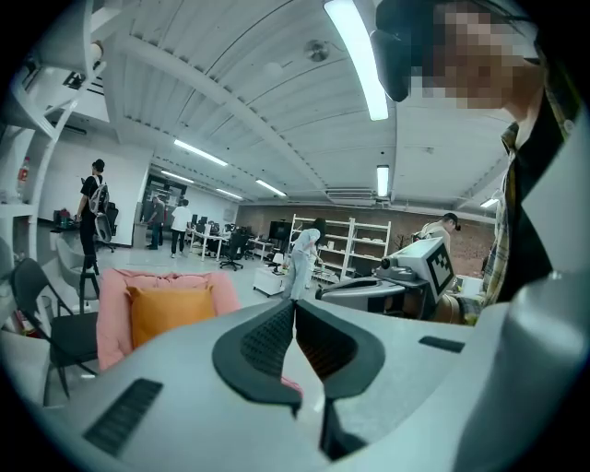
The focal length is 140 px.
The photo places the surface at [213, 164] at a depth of 12.0 feet.
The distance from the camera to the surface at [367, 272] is 10.2 feet.
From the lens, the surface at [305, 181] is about 13.2 feet away.
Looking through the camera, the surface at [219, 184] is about 16.4 feet away.
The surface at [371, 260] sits 11.7 feet from the camera.
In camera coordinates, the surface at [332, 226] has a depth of 14.8 feet.
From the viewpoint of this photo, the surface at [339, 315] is 0.2 feet away.
